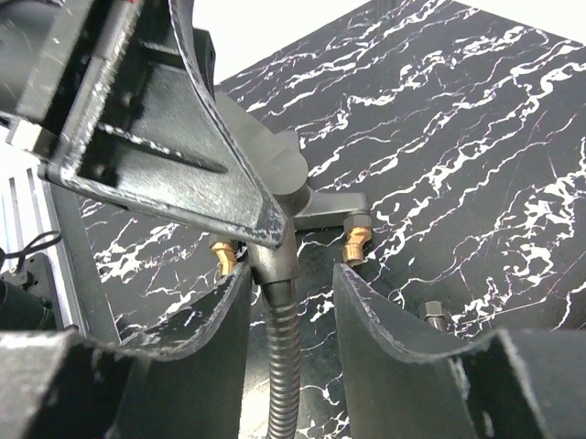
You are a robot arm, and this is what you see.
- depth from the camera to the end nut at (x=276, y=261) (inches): 5.7
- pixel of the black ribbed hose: (x=285, y=367)
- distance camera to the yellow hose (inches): Not visible.
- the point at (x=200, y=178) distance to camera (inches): 5.5
